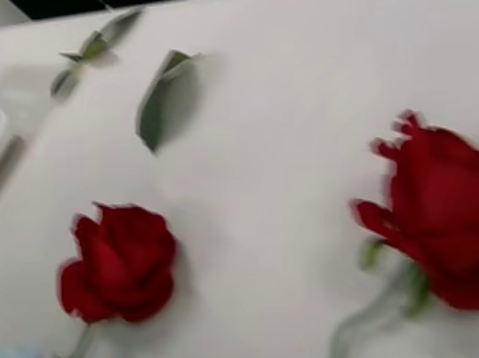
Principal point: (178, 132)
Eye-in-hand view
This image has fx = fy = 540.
(1) Give me the signed offset of the red flower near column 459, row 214 from the camera along each of the axes x forward, y right, z up, in inches.
Solution: (9.4, 4.9, -1.4)
(2) Locate the deep red fabric rose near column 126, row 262 in 3D relative to the camera. Output x, y, z in inches, where the axes are x forward, y right, z up.
Solution: (14.4, -1.4, -3.5)
